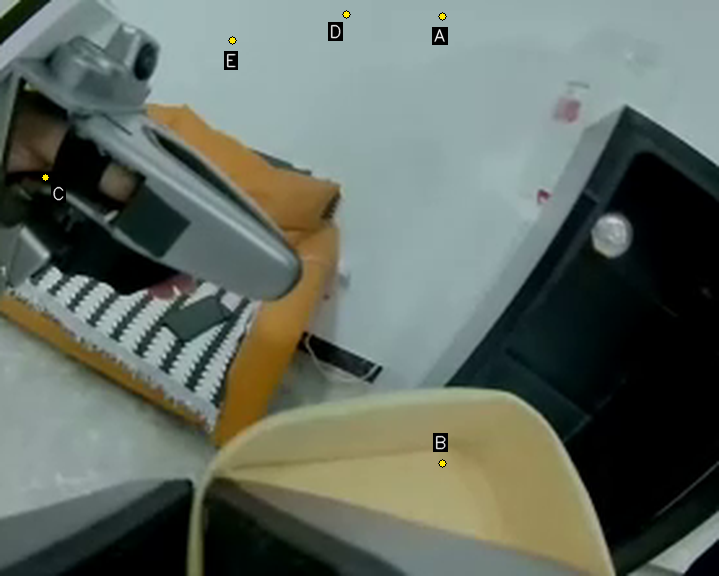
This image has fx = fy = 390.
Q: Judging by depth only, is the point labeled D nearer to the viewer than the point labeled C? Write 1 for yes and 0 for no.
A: 0
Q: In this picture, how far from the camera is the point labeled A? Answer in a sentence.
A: I'd estimate 97.1 cm.
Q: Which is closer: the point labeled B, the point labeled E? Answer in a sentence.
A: It looks like the point labeled B is nearer.
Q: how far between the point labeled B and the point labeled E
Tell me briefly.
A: Roughly 119.7 cm in a straight line.
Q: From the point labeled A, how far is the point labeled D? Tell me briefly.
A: Best guess: 25.1 cm.
